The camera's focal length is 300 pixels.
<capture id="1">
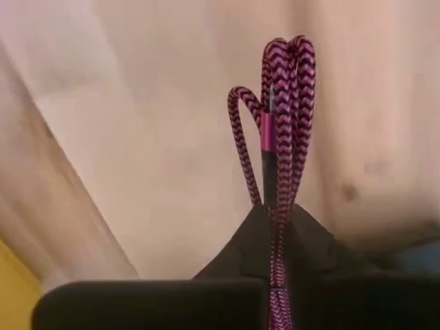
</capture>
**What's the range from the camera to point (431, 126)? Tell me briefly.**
Somewhere near 6.4 inches.

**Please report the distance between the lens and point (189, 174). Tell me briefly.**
Roughly 6.9 inches.

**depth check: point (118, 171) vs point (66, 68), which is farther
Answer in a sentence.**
Point (118, 171), it's more distant.

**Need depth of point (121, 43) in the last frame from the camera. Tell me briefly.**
Estimated at 5.6 inches.

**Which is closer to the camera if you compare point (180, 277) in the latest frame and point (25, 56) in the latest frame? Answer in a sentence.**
Point (25, 56) in the latest frame is closer.

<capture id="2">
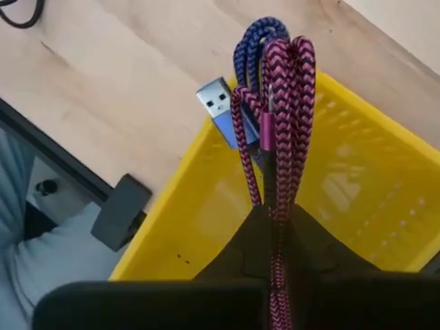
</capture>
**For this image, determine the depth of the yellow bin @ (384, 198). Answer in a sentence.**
I'd say 6.9 inches.

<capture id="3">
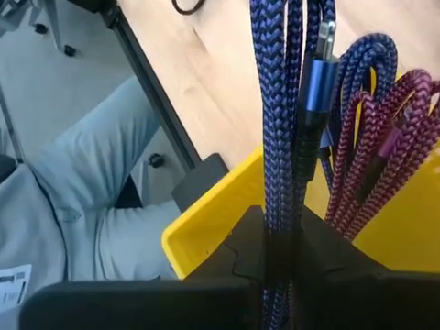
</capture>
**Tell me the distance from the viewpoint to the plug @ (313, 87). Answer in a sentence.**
It's about 2.8 inches away.

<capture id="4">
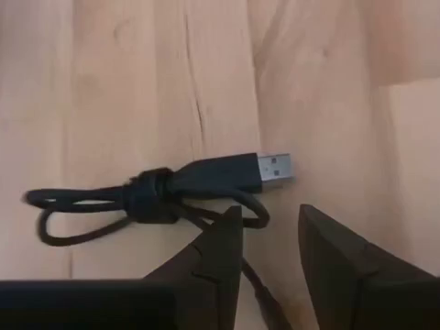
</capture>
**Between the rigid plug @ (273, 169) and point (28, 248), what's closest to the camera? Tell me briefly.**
The rigid plug @ (273, 169).

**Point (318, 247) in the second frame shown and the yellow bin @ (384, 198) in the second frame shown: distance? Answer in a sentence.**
My estimate is 5.1 inches.

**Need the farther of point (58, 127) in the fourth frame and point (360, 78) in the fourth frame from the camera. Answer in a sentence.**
Point (58, 127) in the fourth frame is the more distant one.

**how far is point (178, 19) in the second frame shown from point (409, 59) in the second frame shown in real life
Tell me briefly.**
Just about 5.9 inches.

